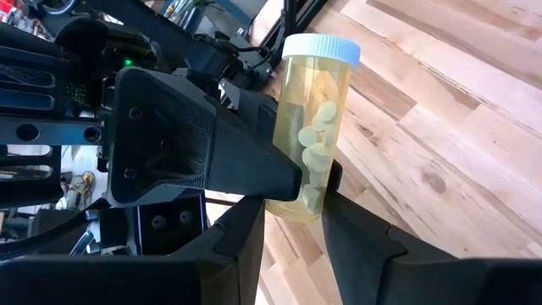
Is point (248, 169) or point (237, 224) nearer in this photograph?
point (237, 224)

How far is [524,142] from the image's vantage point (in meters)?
0.317

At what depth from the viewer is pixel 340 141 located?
1.540 ft

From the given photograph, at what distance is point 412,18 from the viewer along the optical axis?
0.435 m

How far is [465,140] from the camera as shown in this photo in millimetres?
354

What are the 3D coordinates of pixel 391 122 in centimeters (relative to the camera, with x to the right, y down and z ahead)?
(18.2, -5.0, 41.9)

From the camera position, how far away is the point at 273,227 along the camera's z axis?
20.48 inches

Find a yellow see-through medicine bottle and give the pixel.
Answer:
[312, 127]

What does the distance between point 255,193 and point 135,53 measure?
13.0 cm

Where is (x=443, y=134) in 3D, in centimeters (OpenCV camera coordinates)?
(23.3, -2.8, 37.1)

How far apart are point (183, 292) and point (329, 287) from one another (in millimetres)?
444

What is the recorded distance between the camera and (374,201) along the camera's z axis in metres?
0.411

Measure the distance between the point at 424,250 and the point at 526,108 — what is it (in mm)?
381

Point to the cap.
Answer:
(322, 49)

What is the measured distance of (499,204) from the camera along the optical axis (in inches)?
12.59

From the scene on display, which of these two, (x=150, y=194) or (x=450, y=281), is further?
(x=150, y=194)

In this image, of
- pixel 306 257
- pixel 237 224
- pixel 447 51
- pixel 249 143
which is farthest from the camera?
pixel 306 257

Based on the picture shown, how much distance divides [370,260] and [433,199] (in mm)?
354

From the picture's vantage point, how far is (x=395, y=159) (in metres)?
0.405
